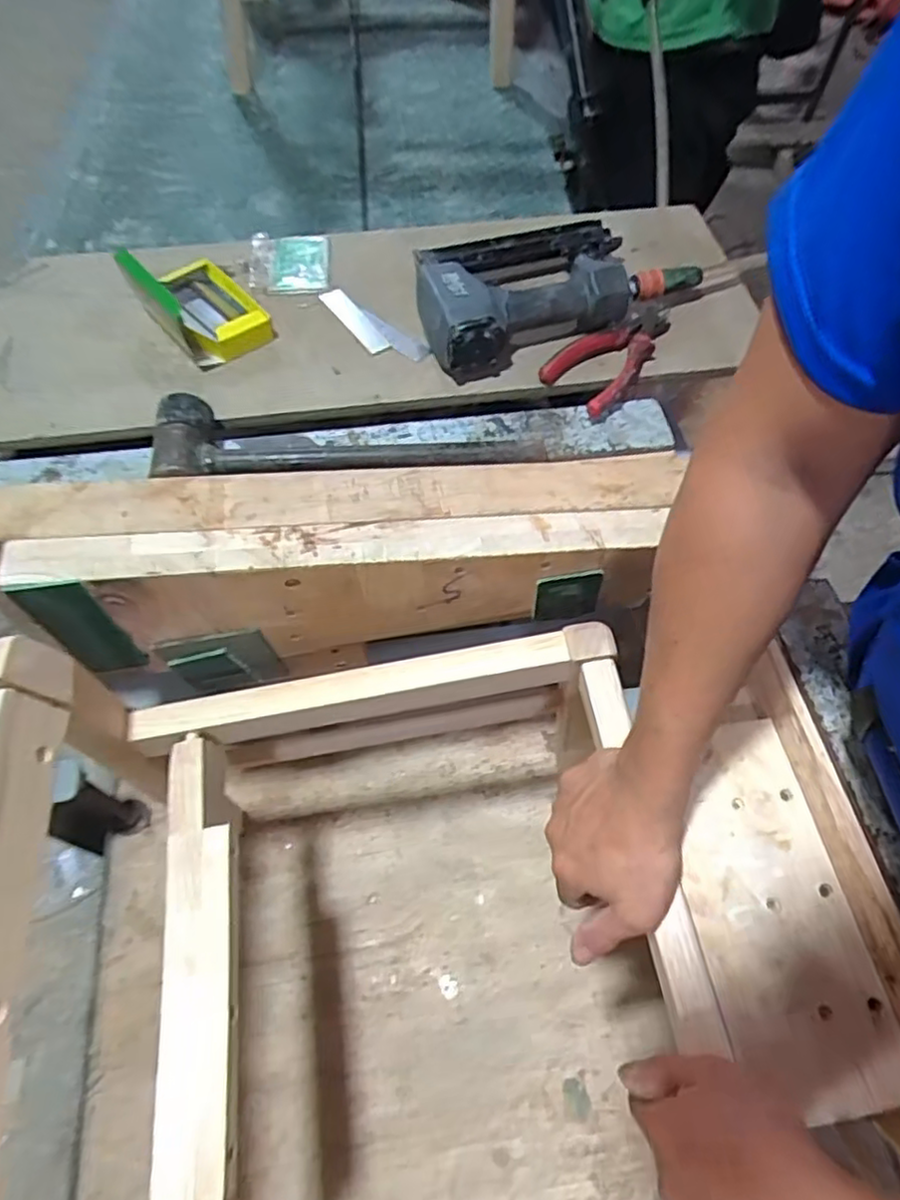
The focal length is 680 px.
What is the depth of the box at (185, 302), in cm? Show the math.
Edge pixels: (122, 249), (230, 362)
Physical span parallel to the image plane ≈ 15.0 cm
Span in pixels = √((230 - 122)² + (362 - 249)²) = 156 px
Distance = focal length × physical span / span in pixels = 680 × 15.0 / 156 = 65.4 cm
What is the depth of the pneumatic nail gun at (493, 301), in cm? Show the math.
Edge pixels: (420, 322), (628, 276)
Physical span parallel to the image plane ≈ 21.2 cm
Span in pixels = √((628 - 420)² + (322 - 276)²) = 213 px
Distance = focal length × physical span / span in pixels = 680 × 21.2 / 213 = 67.7 cm
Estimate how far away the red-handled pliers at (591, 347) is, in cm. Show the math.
Edge pixels: (669, 324), (587, 406)
Physical span parallel to the image plane ≈ 11.3 cm
Span in pixels = √((669 - 587)² + (406 - 324)²) = 116 px
Distance = focal length × physical span / span in pixels = 680 × 11.3 / 116 = 66.2 cm
